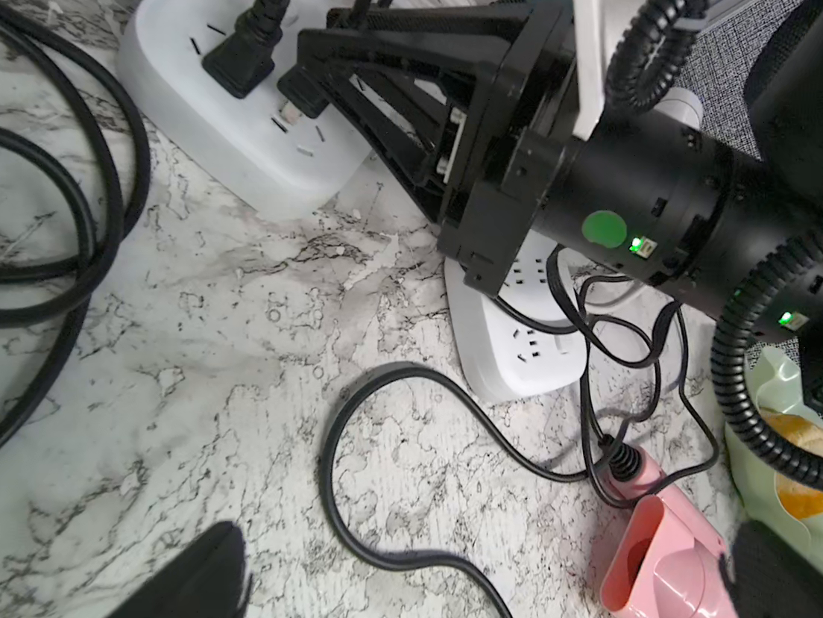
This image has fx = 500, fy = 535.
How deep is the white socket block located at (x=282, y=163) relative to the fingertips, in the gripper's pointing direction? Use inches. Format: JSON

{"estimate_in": 5.3}

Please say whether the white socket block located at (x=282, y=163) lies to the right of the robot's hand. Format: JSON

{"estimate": false}

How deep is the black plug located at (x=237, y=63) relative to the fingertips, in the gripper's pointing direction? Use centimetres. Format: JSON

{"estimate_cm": 13.7}

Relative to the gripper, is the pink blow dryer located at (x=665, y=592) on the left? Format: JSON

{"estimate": false}

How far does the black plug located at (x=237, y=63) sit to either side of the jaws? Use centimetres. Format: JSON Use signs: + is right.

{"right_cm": -9.1}

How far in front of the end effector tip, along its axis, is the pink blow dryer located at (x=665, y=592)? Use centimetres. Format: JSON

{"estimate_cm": 12.0}

